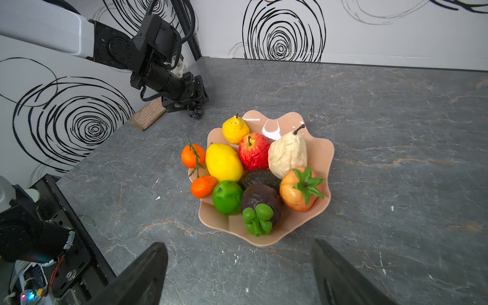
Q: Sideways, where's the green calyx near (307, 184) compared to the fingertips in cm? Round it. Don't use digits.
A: right: nine centimetres
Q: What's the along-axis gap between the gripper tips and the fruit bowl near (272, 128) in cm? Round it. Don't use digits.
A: twenty-nine centimetres
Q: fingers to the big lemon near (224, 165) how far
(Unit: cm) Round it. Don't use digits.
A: twenty-one centimetres
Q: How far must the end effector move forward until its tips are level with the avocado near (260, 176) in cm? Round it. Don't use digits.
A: seventeen centimetres
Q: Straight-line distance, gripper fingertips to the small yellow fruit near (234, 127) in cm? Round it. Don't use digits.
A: twenty-six centimetres
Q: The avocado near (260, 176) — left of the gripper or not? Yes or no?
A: no
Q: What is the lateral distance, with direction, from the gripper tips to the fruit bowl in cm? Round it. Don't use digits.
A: right: eight centimetres
